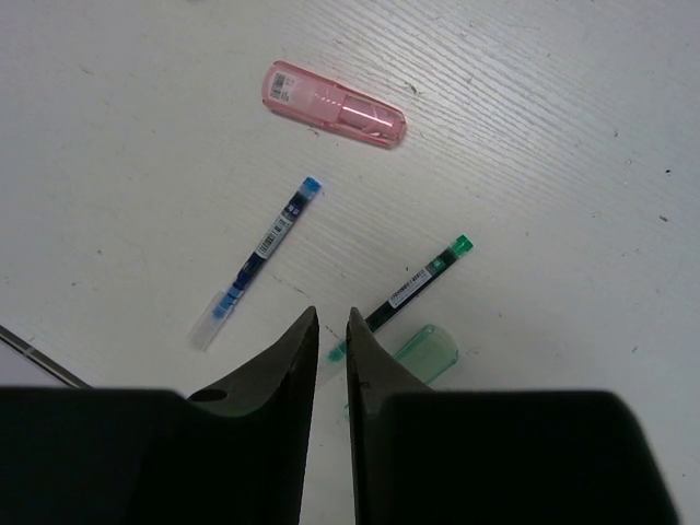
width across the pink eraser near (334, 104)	2.6 cm
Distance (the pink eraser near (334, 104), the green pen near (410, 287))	11.3 cm
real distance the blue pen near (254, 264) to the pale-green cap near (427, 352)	12.0 cm
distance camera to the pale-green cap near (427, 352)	25.4 cm
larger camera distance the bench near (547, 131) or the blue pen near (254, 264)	The blue pen
